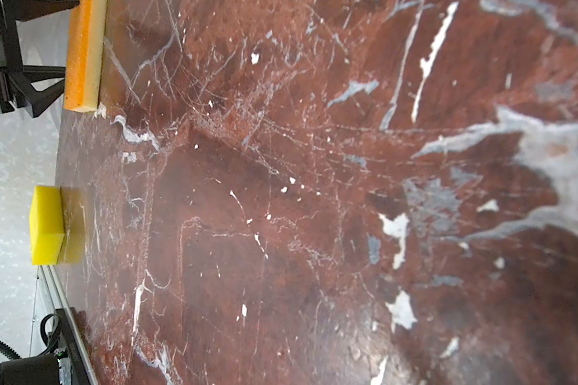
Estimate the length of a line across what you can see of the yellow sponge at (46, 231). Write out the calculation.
Physical size ≈ 10.5 cm
Edges: (45, 186), (48, 264)
Size in pixels = sqrt((48 - 45)^2 + (264 - 186)^2) = 78 px
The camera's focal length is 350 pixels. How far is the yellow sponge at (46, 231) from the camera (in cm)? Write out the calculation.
Depth = focal length * physical size / size in pixels = 350 * 10.5 / 78 = 47.1 cm
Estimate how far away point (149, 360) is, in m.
0.253
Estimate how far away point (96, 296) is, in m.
0.359
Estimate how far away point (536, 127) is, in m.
0.085
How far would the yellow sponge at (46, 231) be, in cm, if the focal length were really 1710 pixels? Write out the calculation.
Depth = focal length * physical size / size in pixels = 1710 * 10.5 / 78 = 230.2 cm
